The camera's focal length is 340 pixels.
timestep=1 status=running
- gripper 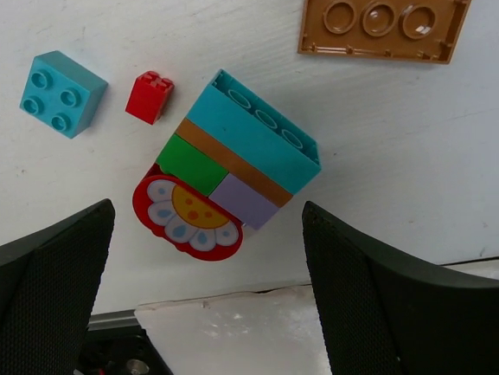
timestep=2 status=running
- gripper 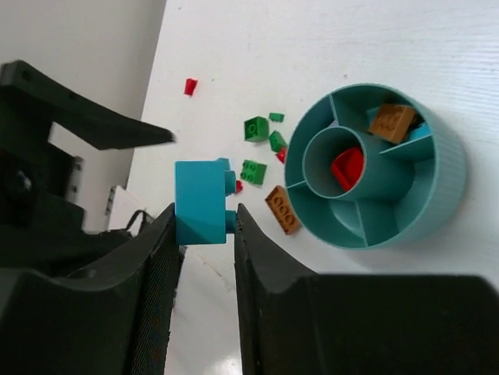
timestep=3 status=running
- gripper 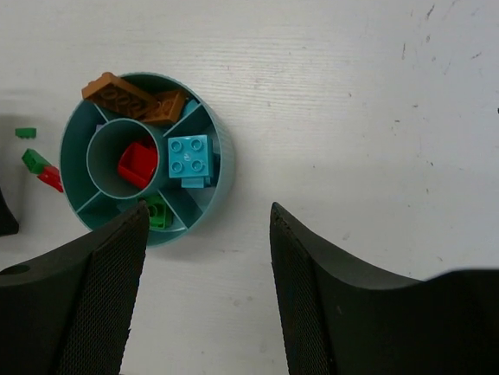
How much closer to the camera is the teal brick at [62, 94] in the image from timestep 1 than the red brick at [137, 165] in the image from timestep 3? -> 13.2 centimetres.
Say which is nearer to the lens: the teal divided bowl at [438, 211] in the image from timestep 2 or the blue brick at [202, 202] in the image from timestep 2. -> The blue brick.
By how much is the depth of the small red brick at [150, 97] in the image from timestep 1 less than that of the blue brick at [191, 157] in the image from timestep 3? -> 9.2 centimetres.
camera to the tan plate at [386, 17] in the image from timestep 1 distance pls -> 14.2 centimetres.
